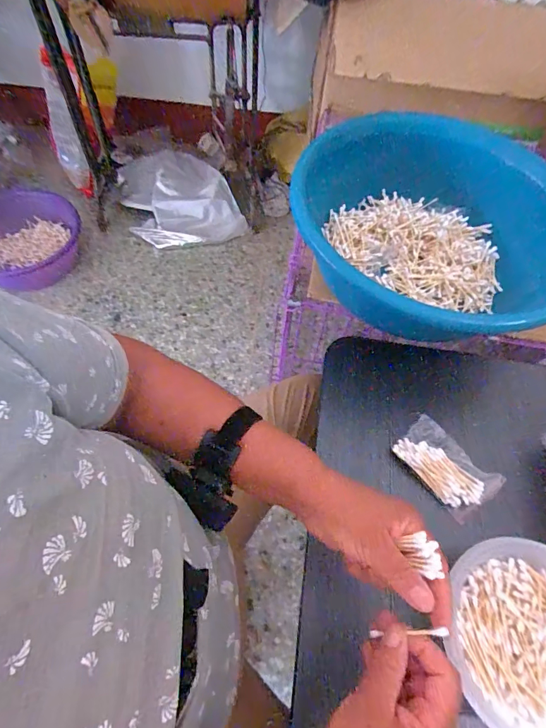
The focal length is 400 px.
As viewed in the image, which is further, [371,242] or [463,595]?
[371,242]

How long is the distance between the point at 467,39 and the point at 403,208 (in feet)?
1.354

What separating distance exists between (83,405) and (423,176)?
0.636m

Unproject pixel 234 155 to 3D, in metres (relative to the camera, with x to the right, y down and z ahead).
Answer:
(-0.127, -0.683, 1.297)

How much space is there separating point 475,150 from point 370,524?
0.595 m

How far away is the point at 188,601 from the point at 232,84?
3.921ft

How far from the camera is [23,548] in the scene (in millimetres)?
187

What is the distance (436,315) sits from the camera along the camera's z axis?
1.511 feet

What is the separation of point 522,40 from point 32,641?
1.119 meters

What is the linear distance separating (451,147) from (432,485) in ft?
1.663

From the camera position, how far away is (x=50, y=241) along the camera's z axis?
47.89 inches

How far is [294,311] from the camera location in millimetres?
1196

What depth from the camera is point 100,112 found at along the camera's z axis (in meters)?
1.296

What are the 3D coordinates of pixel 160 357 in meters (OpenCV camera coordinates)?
(-0.107, -0.006, 0.377)

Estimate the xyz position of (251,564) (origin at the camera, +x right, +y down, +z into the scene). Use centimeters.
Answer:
(-4.9, 44.7, 88.4)

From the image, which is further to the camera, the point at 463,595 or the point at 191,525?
the point at 463,595

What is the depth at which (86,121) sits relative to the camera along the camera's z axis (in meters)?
1.307

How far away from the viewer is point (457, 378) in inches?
23.62

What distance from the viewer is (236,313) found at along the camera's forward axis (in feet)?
3.888

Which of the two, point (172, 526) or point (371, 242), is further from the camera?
point (371, 242)

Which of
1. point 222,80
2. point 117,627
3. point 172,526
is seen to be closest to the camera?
point 117,627

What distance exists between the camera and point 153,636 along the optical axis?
9.43 inches

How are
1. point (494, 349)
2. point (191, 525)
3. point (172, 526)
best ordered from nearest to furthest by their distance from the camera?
point (172, 526) < point (191, 525) < point (494, 349)
